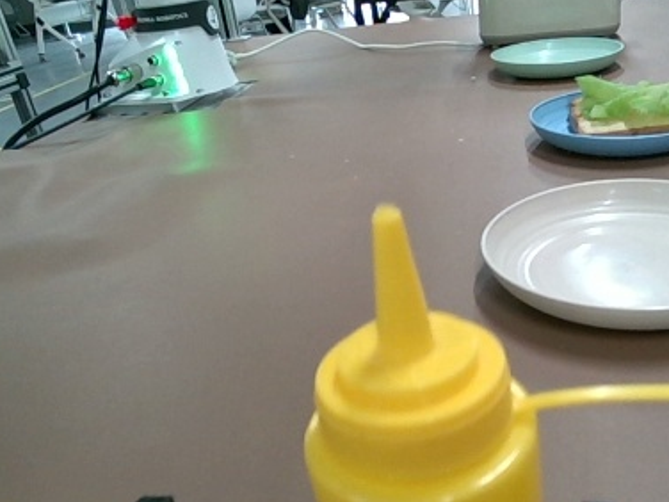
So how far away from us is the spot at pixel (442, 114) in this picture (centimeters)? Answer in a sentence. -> The camera is 86.9 cm from the spot at pixel (442, 114).
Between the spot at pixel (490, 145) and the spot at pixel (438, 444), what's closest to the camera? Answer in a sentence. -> The spot at pixel (438, 444) is closer.
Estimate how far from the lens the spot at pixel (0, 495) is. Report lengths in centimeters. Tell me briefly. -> Around 35.3 cm.
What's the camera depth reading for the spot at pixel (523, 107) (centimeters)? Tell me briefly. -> Roughly 84.3 cm.
